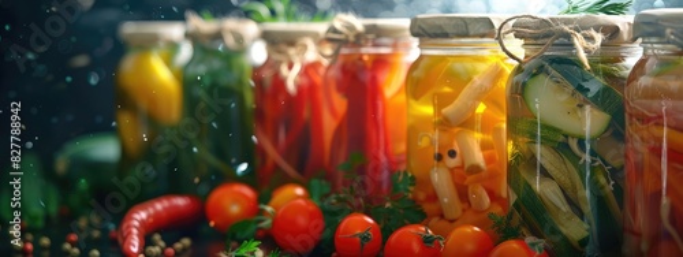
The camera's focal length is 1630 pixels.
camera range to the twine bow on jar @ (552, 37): 107 cm
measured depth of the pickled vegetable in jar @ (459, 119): 116 cm
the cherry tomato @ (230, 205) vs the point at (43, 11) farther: The point at (43, 11)
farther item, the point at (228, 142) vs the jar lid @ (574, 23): The point at (228, 142)
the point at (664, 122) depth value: 101 cm
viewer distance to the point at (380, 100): 131 cm
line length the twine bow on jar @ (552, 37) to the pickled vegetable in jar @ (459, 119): 12 cm
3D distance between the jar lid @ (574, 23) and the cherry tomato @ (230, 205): 36 cm
